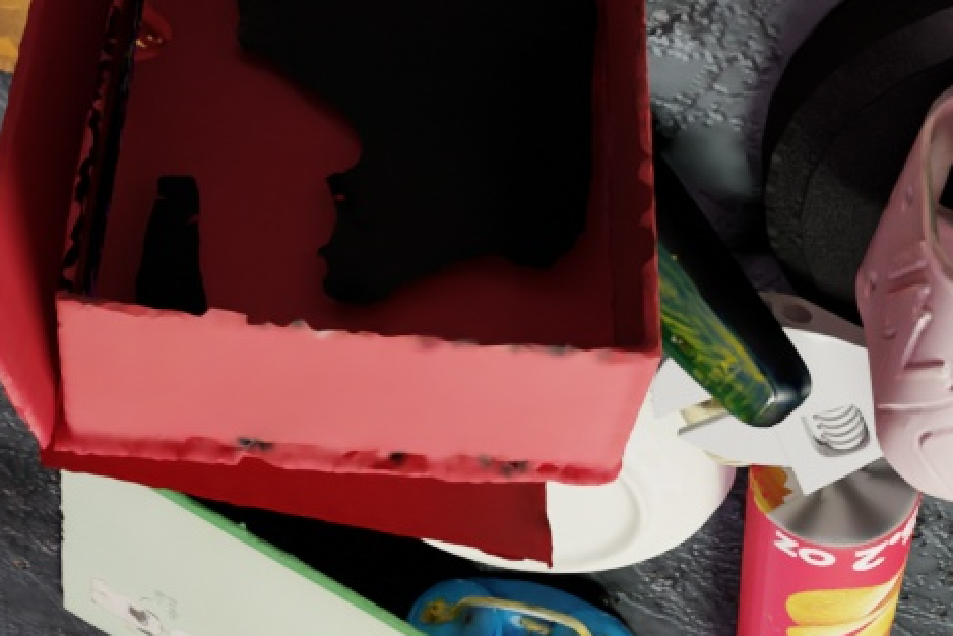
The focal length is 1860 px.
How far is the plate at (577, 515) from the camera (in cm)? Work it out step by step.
Edges: (455, 556), (685, 406)
True span ≈ 11.5 cm
Apparent span = √((685 - 455)² + (556 - 406)²) = 275 px
Depth = focal length · true span / apparent span = 1860 · 11.5 / 275 = 77.8 cm
